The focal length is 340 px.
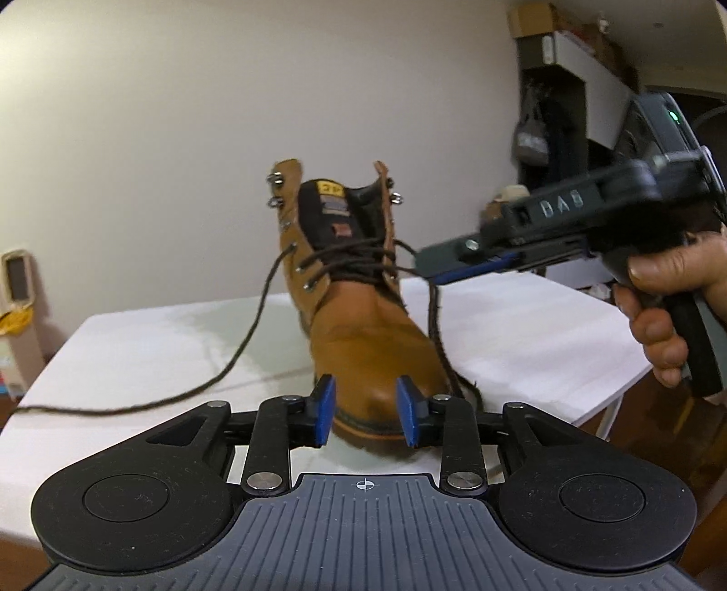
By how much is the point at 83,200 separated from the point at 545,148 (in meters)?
2.771

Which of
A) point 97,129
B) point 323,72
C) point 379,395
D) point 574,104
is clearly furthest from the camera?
point 574,104

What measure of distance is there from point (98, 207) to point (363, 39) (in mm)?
1573

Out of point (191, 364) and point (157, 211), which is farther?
point (157, 211)

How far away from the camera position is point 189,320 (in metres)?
0.399

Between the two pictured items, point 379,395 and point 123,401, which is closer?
point 379,395

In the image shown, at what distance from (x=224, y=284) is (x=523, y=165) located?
2.124 meters

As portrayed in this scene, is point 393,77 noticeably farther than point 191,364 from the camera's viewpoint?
Yes

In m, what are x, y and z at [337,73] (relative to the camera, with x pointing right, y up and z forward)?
(-0.132, 1.142, 1.444)

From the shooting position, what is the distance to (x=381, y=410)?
0.181 meters

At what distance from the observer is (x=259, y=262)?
1.675 m

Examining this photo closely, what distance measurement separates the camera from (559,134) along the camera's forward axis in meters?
1.933

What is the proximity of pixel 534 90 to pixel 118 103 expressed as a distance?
257.6 cm

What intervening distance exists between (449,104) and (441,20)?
58.5 cm

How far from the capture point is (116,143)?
1.115m

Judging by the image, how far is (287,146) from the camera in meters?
1.506

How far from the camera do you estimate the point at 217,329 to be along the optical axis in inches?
14.87

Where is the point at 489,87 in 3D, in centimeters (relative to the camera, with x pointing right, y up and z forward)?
(82.9, 138.3, 180.3)

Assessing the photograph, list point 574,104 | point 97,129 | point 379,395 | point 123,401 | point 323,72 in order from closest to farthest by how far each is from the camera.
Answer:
point 379,395 < point 123,401 < point 97,129 < point 323,72 < point 574,104

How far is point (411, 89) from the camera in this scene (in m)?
1.631

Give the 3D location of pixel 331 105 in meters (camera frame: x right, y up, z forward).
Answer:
(-0.159, 0.974, 1.509)

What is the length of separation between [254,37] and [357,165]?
88.4 cm

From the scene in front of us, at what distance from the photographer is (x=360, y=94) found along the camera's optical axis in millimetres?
1538
